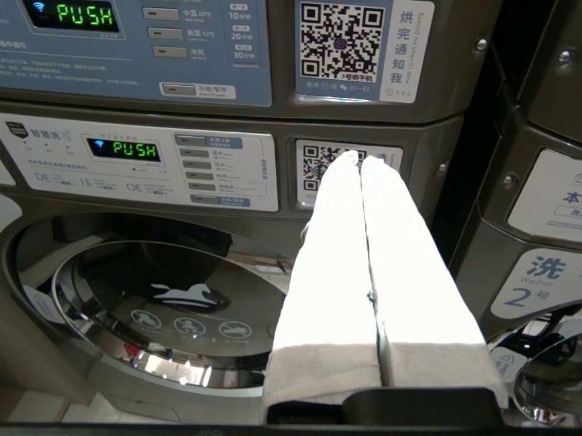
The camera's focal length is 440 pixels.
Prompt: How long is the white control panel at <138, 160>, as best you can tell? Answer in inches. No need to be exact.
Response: Approximately 11 inches.

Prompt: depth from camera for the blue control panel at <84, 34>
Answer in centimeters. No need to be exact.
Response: Somewhere near 35 centimeters.

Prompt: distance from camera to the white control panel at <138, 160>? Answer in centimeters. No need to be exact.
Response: About 45 centimeters from the camera.

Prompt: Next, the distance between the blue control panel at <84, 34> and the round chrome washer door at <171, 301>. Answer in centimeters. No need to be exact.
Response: Around 46 centimeters.

